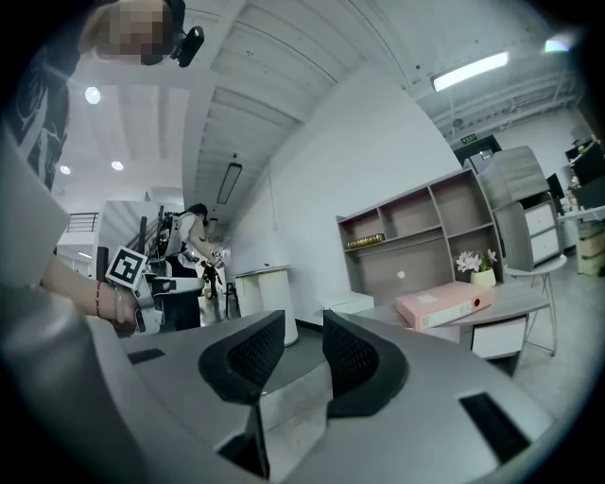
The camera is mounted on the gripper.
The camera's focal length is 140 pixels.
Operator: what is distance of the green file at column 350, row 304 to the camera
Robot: The green file at column 350, row 304 sits about 25.8 inches away.
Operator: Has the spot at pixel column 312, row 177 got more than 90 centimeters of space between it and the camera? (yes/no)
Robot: Yes
